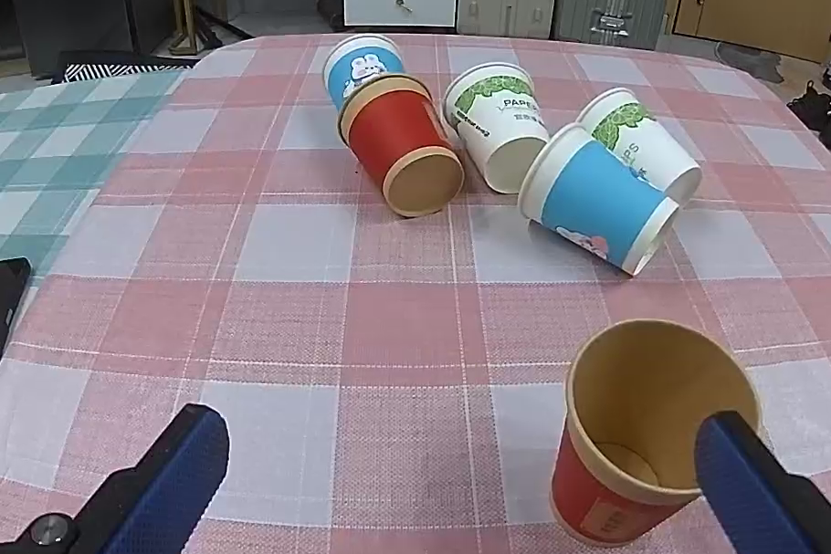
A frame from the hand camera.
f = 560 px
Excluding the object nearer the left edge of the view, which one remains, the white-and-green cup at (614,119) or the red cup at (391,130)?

the white-and-green cup

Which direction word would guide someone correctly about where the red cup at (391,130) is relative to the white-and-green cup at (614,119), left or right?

left

